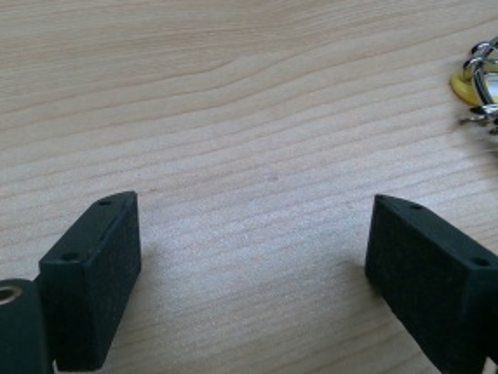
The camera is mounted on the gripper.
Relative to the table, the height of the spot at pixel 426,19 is 0.000 m.
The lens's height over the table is 0.102 m.
